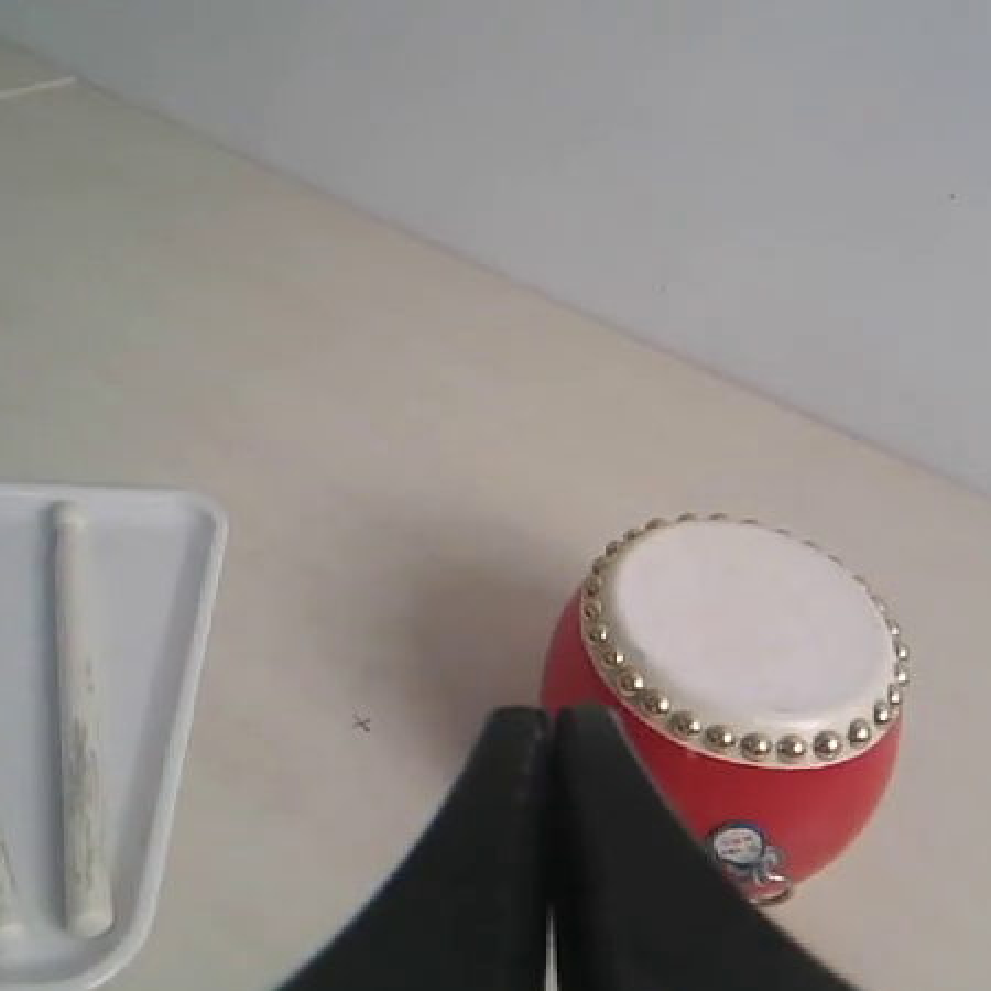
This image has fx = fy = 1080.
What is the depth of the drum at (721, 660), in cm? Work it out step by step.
Real size ≈ 13.4 cm
Opposite edges: (605, 551), (877, 805)
Size in pixels = √((877 - 605)² + (805 - 551)²) = 372 px
Depth = focal length · real size / size in pixels = 1080 · 13.4 / 372 = 38.9 cm
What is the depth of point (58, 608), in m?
0.487
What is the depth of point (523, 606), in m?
0.536
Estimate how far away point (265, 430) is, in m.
0.618
